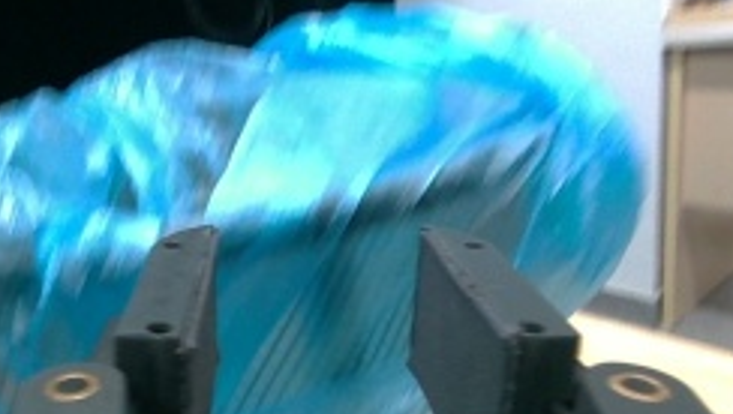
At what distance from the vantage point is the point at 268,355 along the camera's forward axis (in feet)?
0.490

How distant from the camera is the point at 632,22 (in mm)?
1493

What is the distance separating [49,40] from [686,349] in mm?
1298

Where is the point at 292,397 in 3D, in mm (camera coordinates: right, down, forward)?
(-18, 46, 156)

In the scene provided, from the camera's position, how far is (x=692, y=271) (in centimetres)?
169.1

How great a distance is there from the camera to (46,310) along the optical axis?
14.6 cm

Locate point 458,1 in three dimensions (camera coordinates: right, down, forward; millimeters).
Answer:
(222, -520, 1737)

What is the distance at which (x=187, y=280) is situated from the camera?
0.085 metres

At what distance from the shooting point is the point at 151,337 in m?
0.070

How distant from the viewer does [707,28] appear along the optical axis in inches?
55.27

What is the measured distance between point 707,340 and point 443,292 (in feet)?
5.546

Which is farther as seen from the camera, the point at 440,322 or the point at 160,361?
the point at 440,322

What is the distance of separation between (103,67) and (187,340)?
1.518 metres

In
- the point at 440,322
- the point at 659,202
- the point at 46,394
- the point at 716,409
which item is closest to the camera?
the point at 46,394

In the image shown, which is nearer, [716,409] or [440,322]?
[440,322]

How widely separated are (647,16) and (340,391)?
4.899 feet

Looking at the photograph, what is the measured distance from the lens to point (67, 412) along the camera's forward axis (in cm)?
6.1

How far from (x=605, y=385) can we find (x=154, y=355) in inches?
1.93

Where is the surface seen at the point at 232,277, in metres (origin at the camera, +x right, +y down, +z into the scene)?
(-0.029, 0.015, 0.136)

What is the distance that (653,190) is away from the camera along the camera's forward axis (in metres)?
1.582

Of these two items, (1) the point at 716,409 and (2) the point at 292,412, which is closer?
(2) the point at 292,412

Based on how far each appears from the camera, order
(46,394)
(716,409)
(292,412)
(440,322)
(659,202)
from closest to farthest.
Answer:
(46,394) < (440,322) < (292,412) < (716,409) < (659,202)

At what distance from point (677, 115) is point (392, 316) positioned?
150.8 cm
